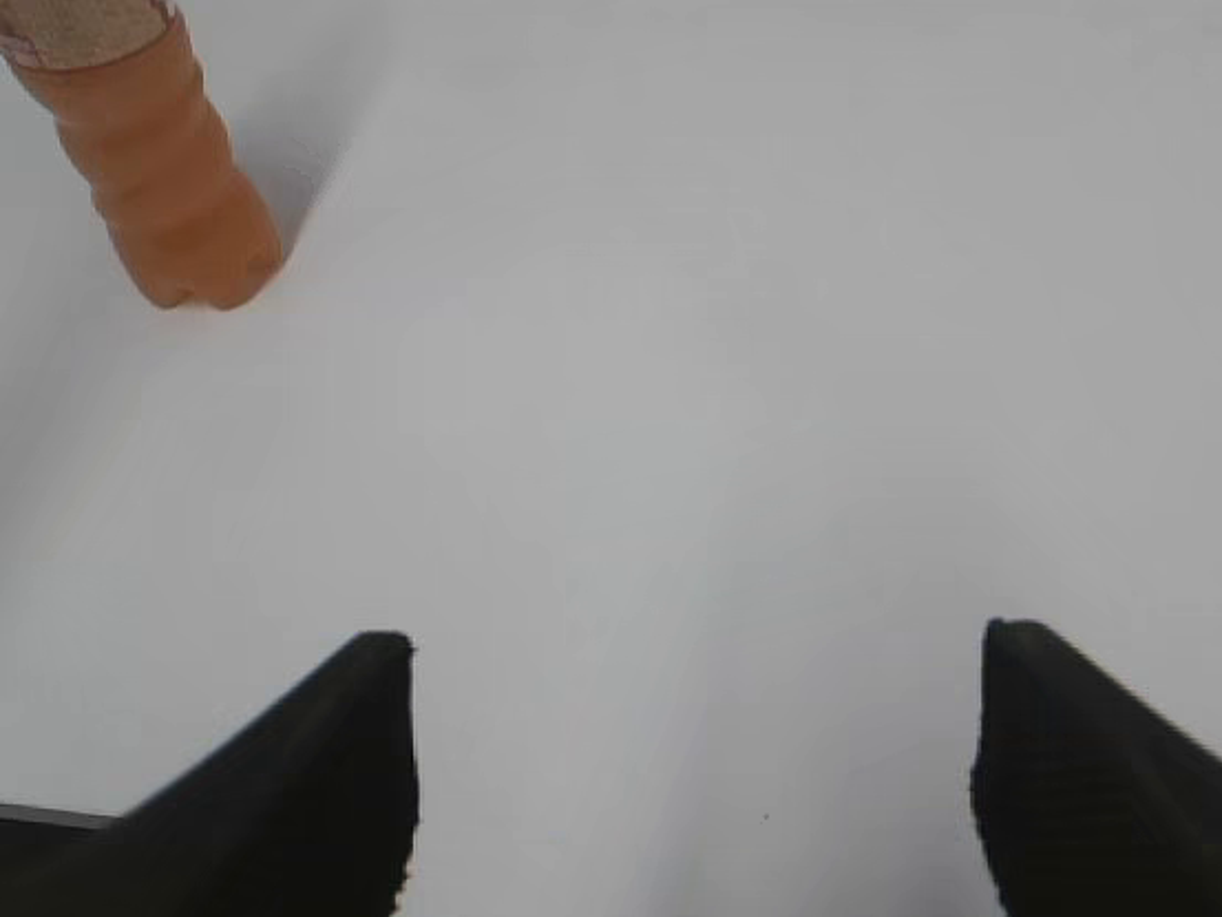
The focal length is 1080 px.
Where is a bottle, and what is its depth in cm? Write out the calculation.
Pixel: (193, 233)
Edges: (81, 172), (206, 101)
Size in the image = √((206 - 81)² + (172 - 101)²) = 144 px
Physical size ≈ 5.2 cm
Distance from the camera = focal length · physical size / size in the image = 1080 · 5.2 / 144 = 39.0 cm
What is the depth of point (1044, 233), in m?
0.485
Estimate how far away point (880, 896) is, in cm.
31.5
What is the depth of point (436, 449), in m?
0.410
